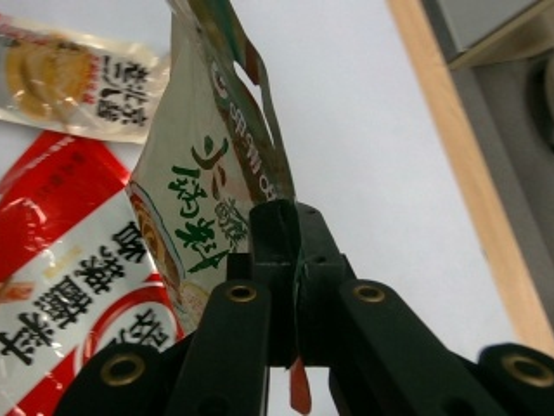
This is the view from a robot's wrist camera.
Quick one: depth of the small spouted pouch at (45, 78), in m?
Around 0.240m.
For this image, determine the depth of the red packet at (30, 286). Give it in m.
Around 0.217m.
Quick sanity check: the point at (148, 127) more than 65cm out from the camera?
No.
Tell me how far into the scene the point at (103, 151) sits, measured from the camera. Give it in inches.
Around 10.2in.
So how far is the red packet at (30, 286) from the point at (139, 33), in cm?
Around 21.3cm.
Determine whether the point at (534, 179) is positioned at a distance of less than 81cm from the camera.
No.
